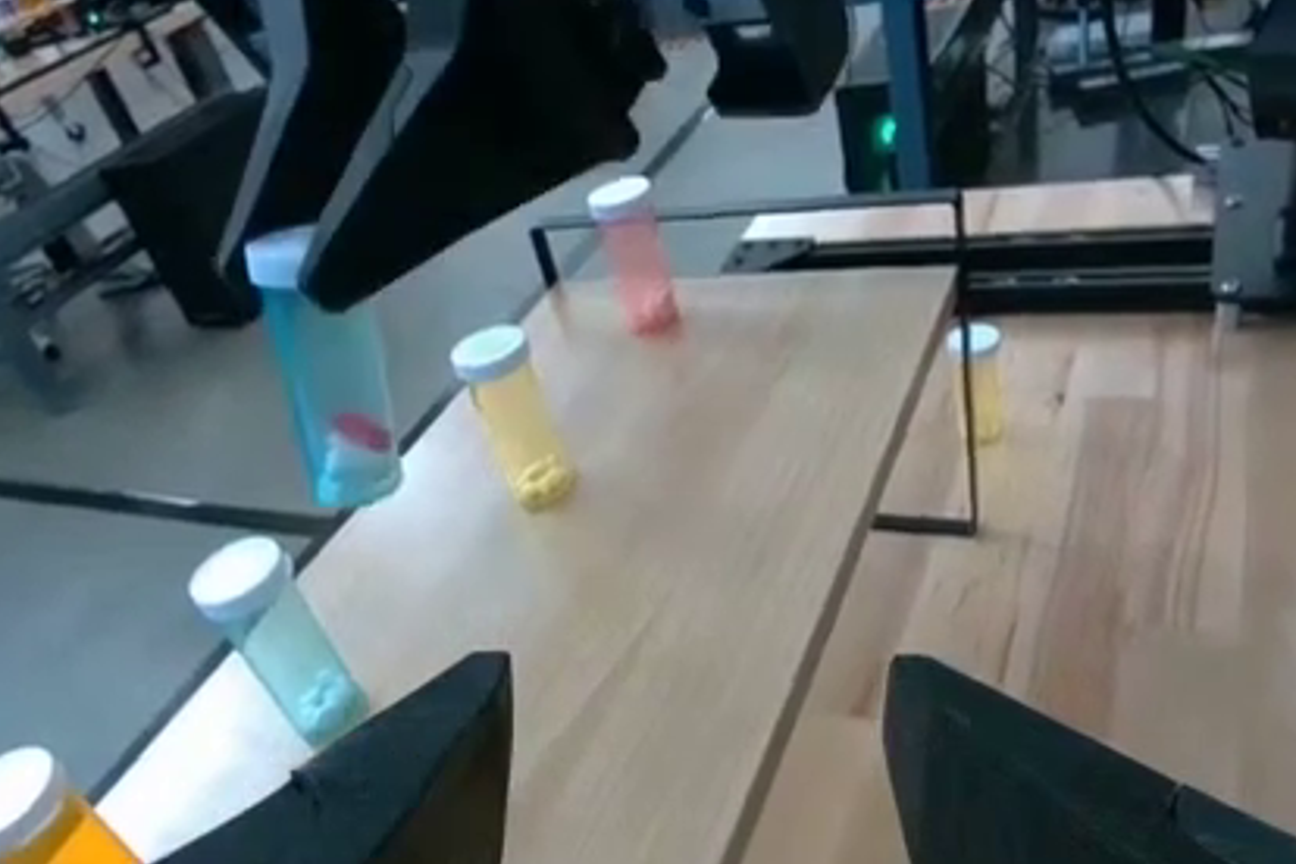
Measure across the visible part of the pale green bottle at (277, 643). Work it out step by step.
Real size ≈ 2.2 cm
Opposite edges: (251, 665), (314, 614)
Size in the image = √((314 - 251)² + (665 - 614)²) = 81 px
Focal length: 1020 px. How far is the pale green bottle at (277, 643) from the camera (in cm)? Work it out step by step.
Depth = focal length × real size / size in the image = 1020 × 2.2 / 81 = 27.7 cm
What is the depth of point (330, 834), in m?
0.065
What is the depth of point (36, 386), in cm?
310.2
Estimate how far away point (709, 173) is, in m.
3.086
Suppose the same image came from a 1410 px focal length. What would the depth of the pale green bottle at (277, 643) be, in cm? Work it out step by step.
Depth = focal length × real size / size in the image = 1410 × 2.2 / 81 = 38.3 cm
